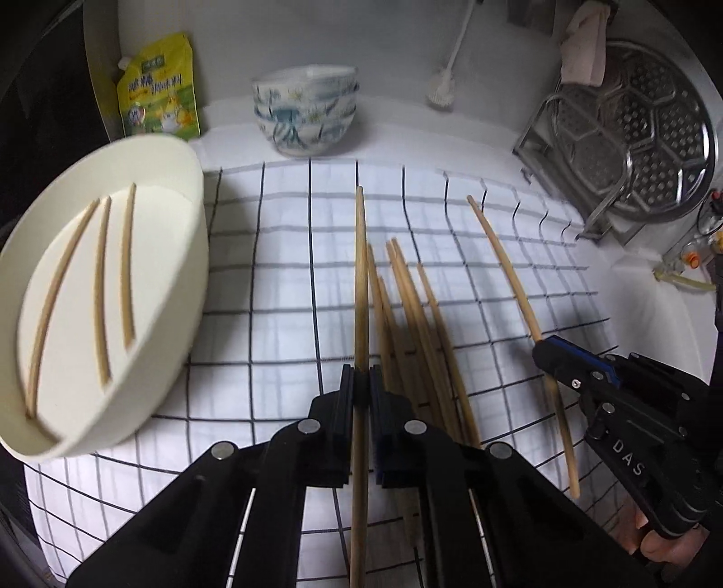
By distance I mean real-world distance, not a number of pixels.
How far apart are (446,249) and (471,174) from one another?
0.552 feet

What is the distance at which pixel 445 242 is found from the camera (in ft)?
0.834

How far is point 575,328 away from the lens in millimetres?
234

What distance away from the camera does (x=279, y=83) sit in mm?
186

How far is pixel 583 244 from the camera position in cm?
31.5

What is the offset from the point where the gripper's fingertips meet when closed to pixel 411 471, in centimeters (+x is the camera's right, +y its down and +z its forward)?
(1.4, 1.2, -6.4)

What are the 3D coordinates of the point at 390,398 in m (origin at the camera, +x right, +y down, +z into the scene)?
(0.011, 0.035, 0.098)

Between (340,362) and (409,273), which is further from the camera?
(409,273)

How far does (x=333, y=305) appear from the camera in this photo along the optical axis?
0.204 meters

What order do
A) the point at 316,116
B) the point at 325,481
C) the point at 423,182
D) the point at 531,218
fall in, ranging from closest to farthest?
the point at 325,481 → the point at 316,116 → the point at 423,182 → the point at 531,218

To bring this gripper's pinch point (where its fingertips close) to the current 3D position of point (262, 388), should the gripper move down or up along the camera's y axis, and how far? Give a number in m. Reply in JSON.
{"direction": "down", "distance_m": 0.021}

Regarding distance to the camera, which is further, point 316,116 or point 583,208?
point 583,208

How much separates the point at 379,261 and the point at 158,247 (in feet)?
0.614

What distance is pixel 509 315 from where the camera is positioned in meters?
0.228

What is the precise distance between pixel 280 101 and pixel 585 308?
0.400 m

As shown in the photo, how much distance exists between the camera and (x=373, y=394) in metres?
0.101

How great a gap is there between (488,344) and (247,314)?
190 mm

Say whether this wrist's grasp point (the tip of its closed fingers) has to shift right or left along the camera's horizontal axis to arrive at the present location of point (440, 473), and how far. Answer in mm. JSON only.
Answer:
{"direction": "right", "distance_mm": 21}

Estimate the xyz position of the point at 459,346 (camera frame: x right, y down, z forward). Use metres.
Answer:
(0.077, 0.034, 0.206)

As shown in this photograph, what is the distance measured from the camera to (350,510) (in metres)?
0.139

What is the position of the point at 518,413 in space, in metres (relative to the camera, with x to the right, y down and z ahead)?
(0.127, 0.089, 0.186)

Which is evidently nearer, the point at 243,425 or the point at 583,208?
the point at 243,425

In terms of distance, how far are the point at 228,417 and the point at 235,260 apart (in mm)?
122

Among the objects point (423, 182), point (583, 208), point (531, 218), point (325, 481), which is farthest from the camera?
point (583, 208)

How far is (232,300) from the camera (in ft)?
0.628

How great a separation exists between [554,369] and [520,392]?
7.6 centimetres

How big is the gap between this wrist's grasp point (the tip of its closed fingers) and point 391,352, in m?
0.068
